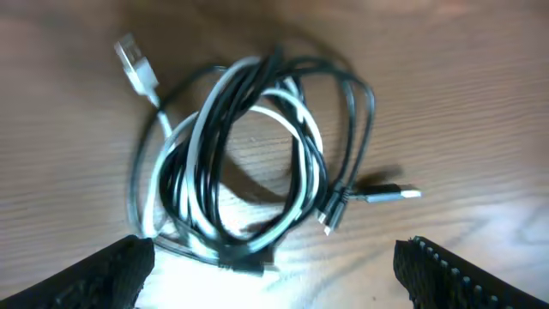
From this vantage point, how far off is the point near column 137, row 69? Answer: About 6.2 inches
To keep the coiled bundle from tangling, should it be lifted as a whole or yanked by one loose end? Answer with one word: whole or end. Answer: Whole
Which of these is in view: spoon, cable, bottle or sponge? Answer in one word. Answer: Cable
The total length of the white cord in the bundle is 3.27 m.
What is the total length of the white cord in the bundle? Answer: 3.27 m
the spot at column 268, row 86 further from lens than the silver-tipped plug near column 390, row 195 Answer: No
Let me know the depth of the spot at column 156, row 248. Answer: About 7.1 inches
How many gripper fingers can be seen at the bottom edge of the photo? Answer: Two fingers
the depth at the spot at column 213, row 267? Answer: About 7.7 inches
